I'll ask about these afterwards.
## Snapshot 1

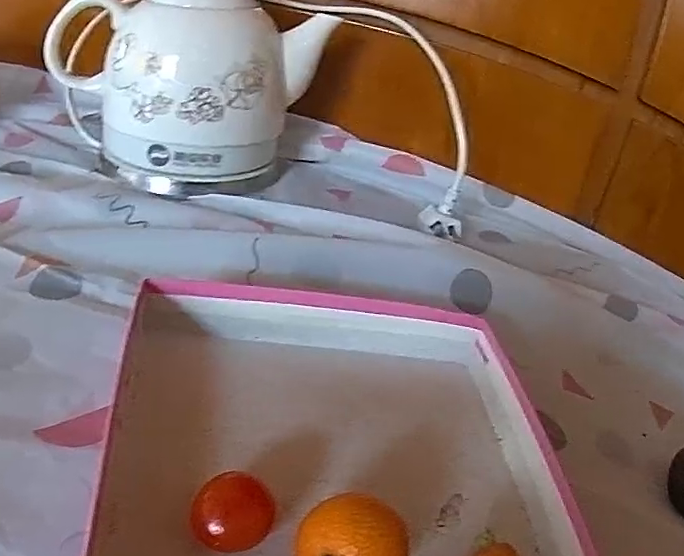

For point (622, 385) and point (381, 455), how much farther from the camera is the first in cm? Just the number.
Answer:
13.1
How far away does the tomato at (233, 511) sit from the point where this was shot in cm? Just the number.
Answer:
19.6
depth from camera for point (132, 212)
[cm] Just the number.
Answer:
40.7
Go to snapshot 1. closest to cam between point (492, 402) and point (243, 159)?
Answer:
point (492, 402)
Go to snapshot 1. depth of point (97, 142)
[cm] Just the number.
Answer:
50.7
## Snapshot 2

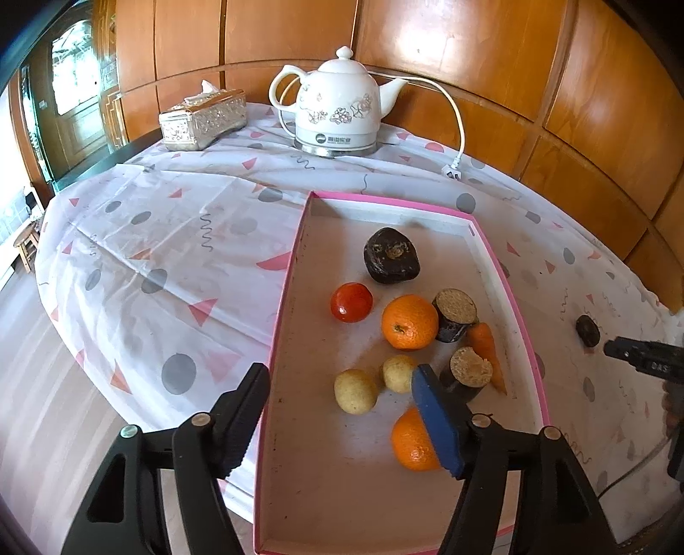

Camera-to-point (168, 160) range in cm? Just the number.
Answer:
36.8
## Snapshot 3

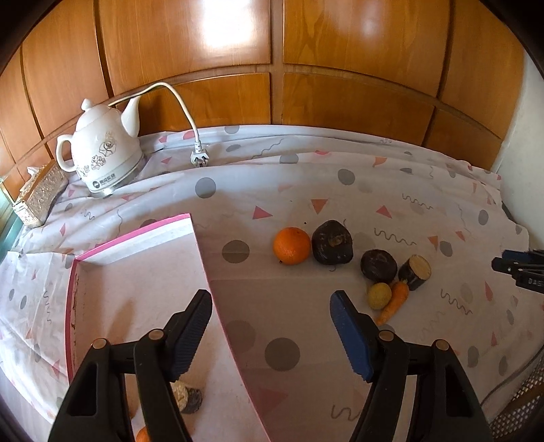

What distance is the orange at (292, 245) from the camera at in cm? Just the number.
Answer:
20.4
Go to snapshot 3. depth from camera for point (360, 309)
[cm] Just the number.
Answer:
18.9
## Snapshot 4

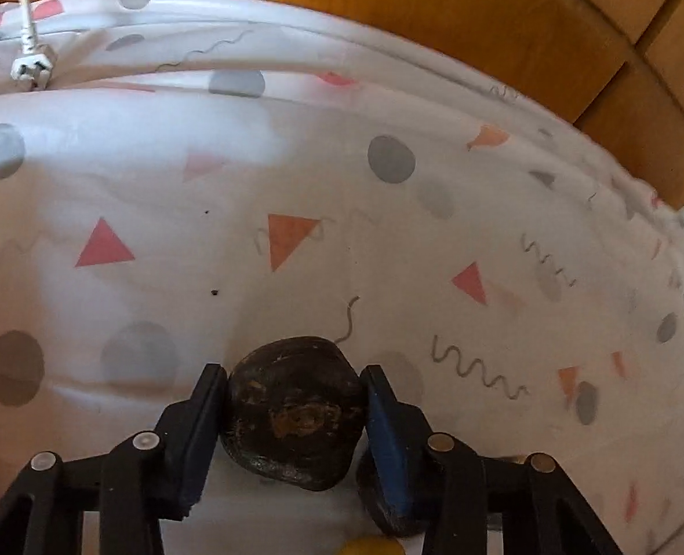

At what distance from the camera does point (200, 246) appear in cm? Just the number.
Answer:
14.4
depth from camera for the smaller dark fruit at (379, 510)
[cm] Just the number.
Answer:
10.7
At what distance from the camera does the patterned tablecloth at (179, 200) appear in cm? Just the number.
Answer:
14.9
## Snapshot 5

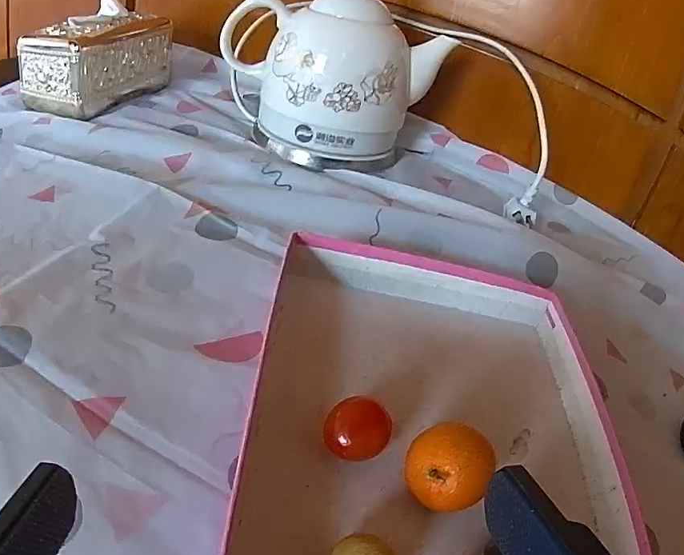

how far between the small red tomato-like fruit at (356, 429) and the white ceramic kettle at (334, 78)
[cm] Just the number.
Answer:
32.7
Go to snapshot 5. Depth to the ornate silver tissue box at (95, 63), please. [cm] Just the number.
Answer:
44.9
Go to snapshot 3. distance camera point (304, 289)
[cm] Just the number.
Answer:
20.4
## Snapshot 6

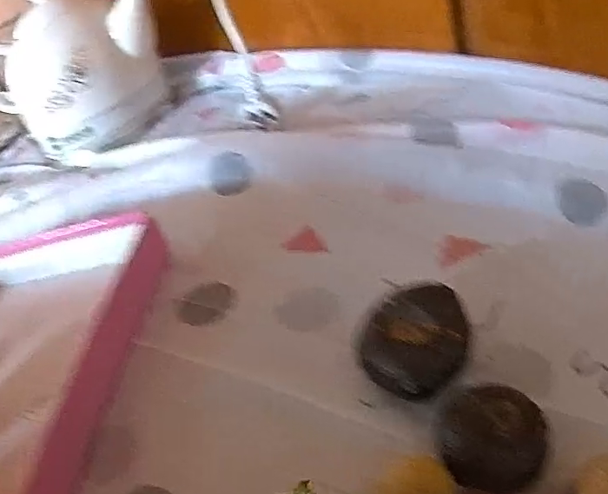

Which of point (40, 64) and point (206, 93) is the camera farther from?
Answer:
point (206, 93)
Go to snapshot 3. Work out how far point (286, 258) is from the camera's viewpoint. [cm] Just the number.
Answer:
20.7
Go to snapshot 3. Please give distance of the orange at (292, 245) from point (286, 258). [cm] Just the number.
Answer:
1.4
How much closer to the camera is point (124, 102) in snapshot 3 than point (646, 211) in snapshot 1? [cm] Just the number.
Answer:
23.3
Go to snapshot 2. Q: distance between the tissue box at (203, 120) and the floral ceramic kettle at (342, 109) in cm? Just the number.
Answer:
27.5
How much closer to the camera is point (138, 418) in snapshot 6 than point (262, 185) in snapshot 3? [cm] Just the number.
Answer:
7.6
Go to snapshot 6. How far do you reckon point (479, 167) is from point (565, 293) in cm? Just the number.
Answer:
10.0
